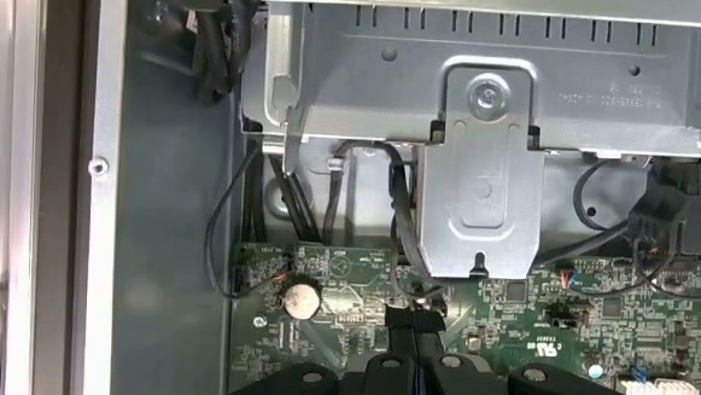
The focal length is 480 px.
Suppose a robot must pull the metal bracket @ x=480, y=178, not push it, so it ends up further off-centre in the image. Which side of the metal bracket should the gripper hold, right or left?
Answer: right
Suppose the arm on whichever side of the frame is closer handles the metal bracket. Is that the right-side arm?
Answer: yes
